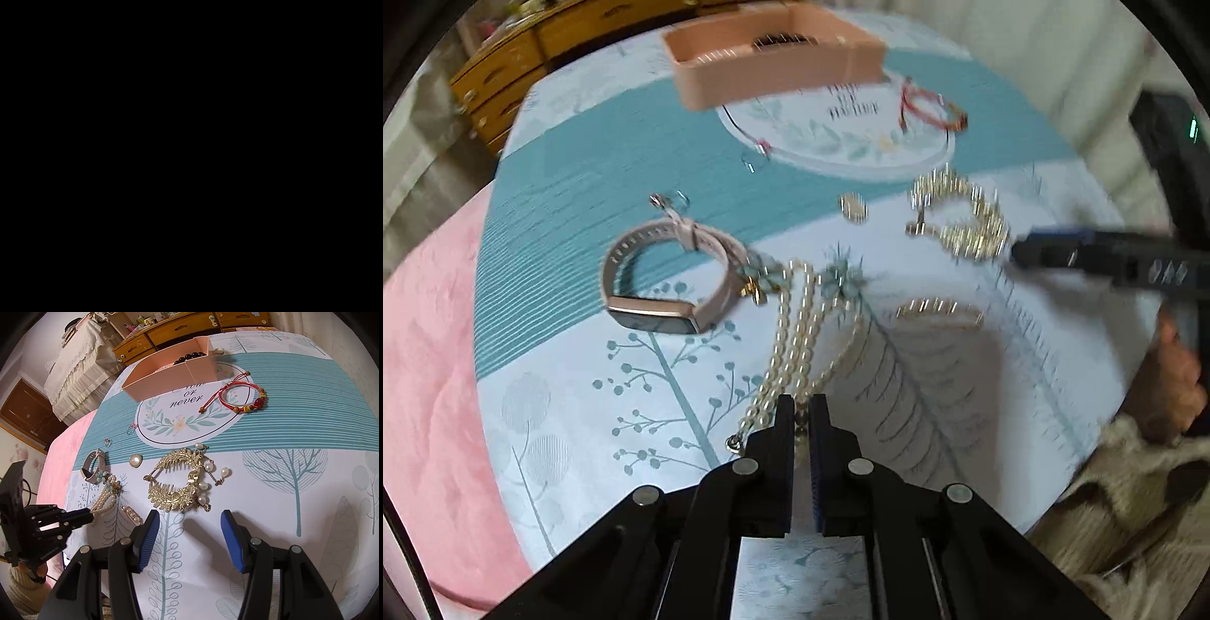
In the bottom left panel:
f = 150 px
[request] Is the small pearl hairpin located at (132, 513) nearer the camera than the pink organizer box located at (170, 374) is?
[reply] yes
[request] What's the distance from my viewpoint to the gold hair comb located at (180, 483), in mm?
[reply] 157mm
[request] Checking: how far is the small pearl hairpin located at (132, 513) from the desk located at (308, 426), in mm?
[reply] 233mm
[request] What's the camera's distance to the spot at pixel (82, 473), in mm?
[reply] 214mm
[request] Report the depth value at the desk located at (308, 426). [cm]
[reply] 12cm
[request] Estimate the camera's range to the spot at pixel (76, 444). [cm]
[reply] 65cm
